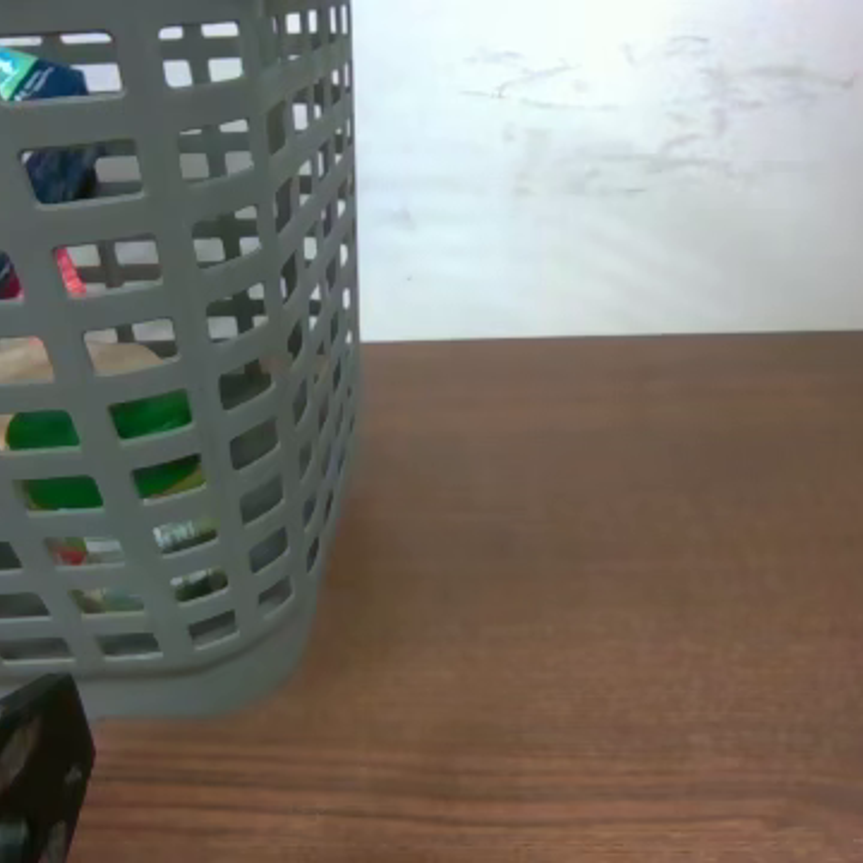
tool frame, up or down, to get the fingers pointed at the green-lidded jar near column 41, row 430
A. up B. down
B
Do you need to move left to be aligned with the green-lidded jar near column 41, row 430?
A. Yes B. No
A
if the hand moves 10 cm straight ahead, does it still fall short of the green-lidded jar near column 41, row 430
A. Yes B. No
A
